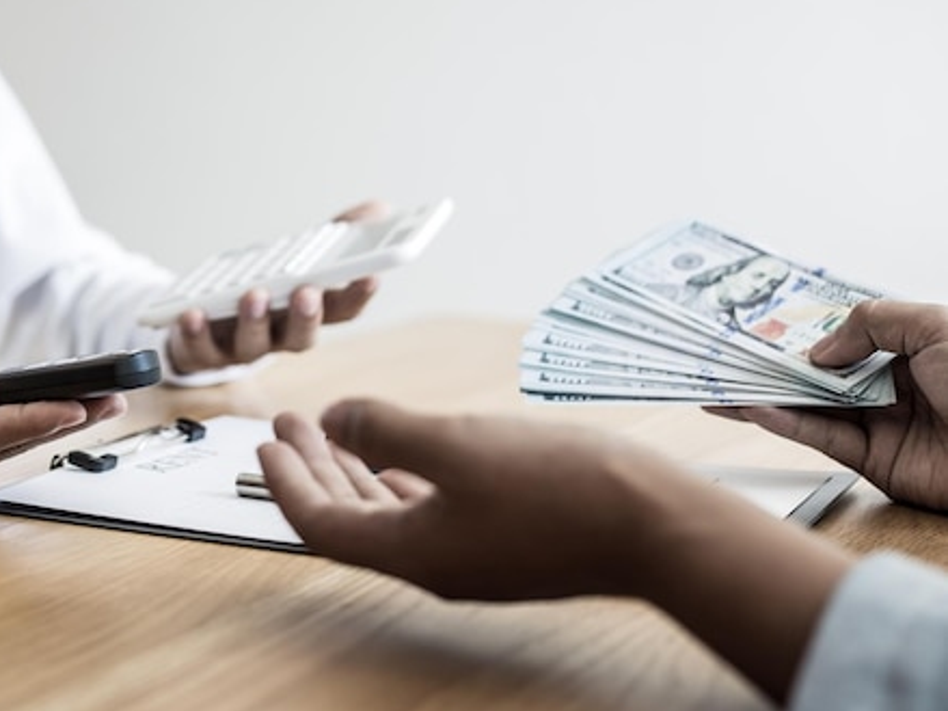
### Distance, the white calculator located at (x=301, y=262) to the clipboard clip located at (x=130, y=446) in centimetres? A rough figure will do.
21 centimetres.

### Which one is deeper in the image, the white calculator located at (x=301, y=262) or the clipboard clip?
The white calculator.

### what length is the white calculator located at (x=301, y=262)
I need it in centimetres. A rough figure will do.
18 centimetres.

